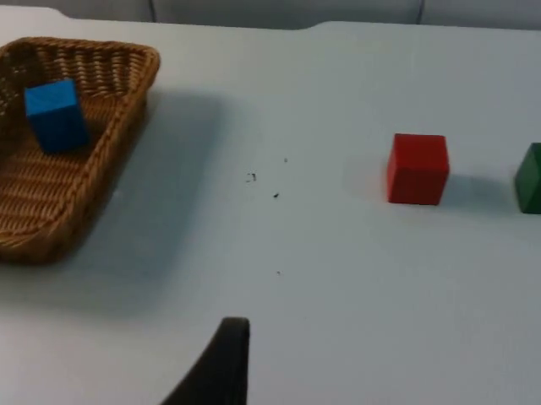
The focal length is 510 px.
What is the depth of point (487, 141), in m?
0.571
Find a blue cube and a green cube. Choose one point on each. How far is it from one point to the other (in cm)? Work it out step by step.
Blue cube: pixel (55, 115), depth ≈ 52.4 cm
Green cube: pixel (531, 176), depth ≈ 49.8 cm
Gap in the image plane ≈ 47.0 cm
Depth gap = 52.4 - 49.8 = 2.6 cm
Total distance = sqrt(gap in the image plane^2 + depth gap^2) = sqrt(47.0^2 + 2.6^2) = 47.1 cm
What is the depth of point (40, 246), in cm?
42.1
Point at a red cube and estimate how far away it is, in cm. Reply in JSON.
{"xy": [418, 168], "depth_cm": 47.6}
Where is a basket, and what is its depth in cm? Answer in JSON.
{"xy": [127, 110], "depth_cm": 51.7}
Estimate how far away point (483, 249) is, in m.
0.474
